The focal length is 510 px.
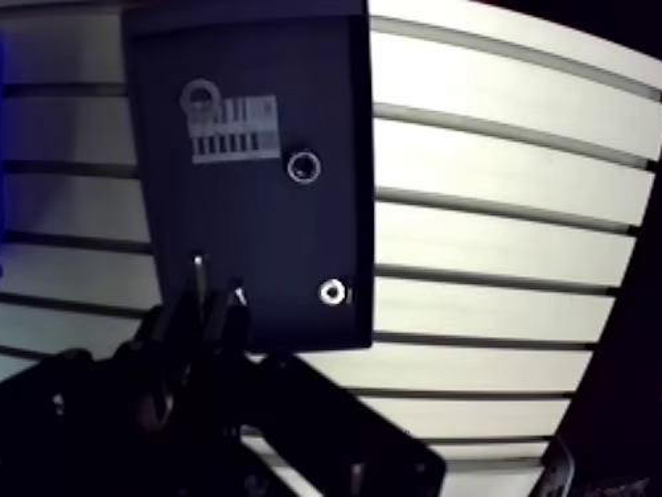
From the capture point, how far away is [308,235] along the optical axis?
11.97 inches

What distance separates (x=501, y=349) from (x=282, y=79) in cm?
24.6

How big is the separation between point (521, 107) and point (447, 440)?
272 millimetres

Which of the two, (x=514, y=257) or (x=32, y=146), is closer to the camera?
(x=32, y=146)

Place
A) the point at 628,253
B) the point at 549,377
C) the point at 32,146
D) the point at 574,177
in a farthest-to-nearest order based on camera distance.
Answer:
the point at 549,377
the point at 628,253
the point at 574,177
the point at 32,146

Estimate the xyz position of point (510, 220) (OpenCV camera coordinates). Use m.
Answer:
(0.118, -0.019, 0.318)

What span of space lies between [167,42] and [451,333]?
0.264m

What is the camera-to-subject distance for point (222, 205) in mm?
292

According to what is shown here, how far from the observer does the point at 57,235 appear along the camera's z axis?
0.995 feet

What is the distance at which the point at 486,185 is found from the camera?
306 millimetres

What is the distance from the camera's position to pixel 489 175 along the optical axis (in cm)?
30.3

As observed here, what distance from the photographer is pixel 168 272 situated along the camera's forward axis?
0.994 ft

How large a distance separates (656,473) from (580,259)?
96.03 inches

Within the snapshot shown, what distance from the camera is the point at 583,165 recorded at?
1.002 feet

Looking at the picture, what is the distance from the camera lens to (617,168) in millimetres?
308

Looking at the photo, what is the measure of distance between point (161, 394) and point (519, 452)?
15.18 inches

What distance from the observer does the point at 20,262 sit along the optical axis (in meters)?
0.303

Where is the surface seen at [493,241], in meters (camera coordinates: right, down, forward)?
(0.107, -0.005, 0.322)

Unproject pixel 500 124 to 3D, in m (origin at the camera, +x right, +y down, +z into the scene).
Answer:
(0.106, -0.077, 0.297)

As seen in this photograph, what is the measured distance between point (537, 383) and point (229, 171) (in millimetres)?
287

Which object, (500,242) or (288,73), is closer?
(288,73)

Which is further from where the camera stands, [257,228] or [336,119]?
[257,228]

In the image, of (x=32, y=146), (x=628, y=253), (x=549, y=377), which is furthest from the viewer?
(x=549, y=377)
